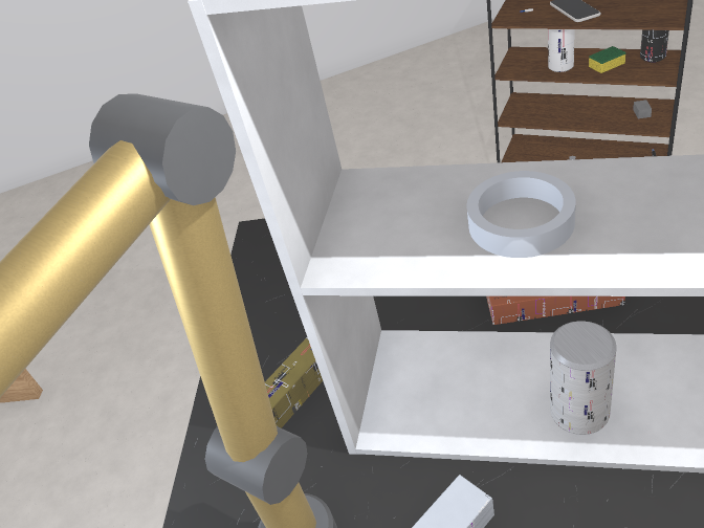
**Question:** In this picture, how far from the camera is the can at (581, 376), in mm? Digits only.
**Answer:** 686

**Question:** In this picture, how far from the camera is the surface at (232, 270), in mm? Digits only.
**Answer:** 508

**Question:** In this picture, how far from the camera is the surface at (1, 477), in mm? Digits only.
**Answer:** 1883

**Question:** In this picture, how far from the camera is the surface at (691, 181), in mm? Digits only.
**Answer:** 632

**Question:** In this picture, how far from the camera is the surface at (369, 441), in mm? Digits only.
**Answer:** 807

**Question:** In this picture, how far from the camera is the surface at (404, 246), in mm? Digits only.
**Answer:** 643

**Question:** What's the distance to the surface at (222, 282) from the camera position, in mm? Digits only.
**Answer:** 499

